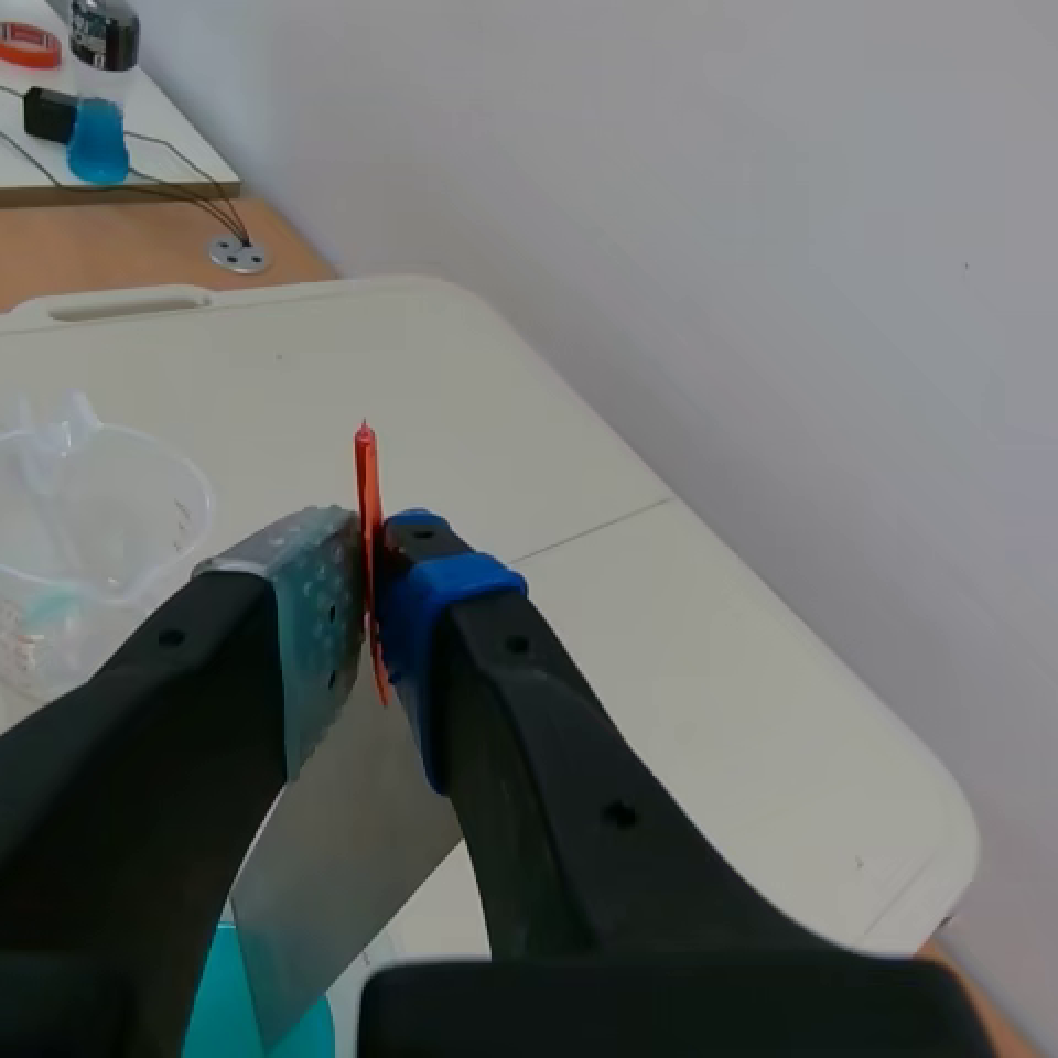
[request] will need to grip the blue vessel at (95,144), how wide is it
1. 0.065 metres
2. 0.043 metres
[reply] 1. 0.065 metres
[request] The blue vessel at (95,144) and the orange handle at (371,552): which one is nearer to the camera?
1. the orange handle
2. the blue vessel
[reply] 1. the orange handle
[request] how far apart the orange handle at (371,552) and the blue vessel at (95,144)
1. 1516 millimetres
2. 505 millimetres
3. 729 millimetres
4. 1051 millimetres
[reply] 4. 1051 millimetres
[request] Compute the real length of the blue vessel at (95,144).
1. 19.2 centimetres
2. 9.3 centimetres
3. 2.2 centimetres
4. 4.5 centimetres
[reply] 2. 9.3 centimetres
